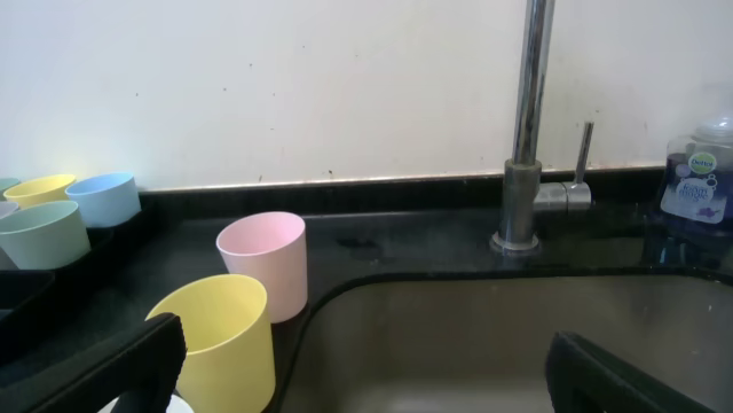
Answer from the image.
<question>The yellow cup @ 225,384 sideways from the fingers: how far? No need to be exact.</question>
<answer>left by 3 in</answer>
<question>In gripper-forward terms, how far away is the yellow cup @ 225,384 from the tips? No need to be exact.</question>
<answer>2 in</answer>
